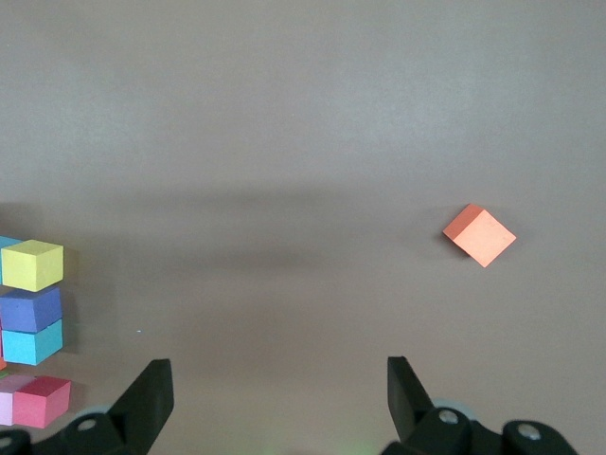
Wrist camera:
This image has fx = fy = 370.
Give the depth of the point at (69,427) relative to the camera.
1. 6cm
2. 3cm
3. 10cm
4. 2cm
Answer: 3.
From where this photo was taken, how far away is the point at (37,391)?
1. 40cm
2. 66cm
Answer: 2.
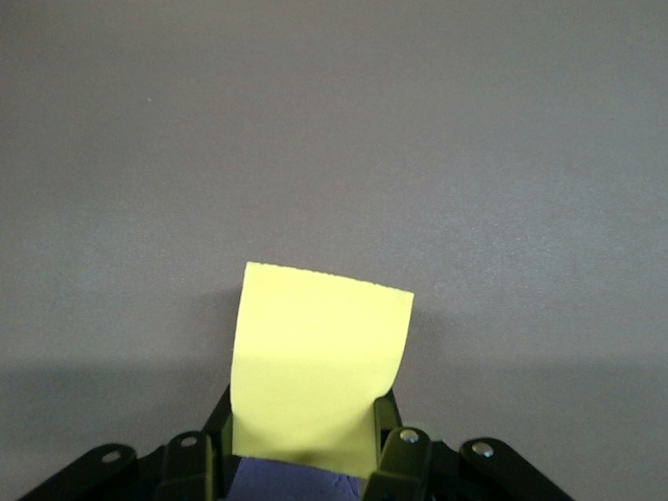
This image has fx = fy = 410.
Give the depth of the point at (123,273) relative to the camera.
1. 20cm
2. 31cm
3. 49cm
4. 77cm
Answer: 1.
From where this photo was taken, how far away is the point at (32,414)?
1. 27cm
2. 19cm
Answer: 2.
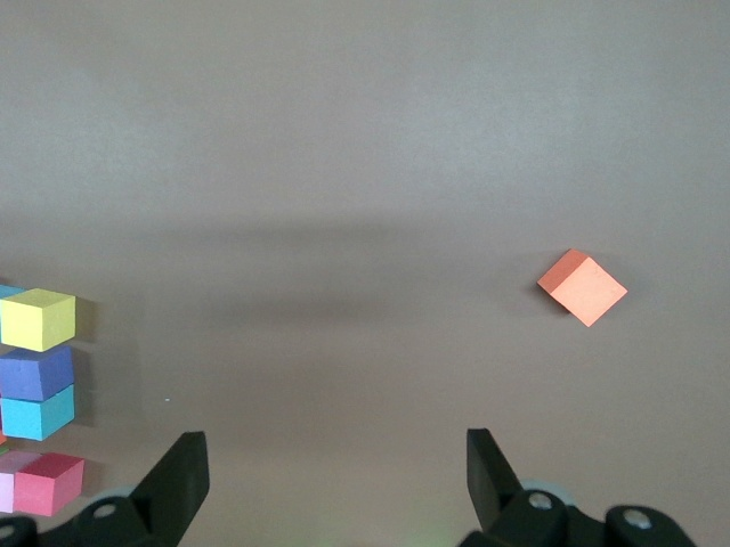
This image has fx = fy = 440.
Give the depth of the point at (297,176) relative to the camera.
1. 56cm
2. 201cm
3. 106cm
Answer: 1.
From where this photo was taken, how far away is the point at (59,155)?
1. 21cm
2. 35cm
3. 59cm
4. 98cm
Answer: 3.
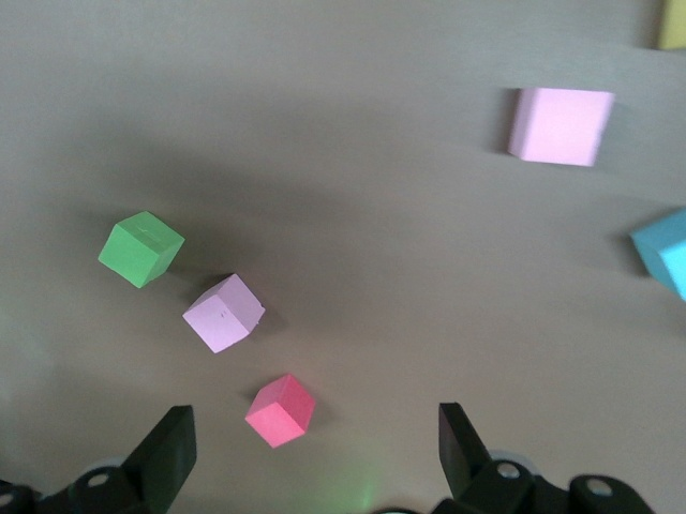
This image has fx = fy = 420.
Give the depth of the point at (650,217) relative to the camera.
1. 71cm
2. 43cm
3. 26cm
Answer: 2.
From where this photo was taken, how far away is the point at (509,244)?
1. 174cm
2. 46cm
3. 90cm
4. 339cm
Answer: 2.
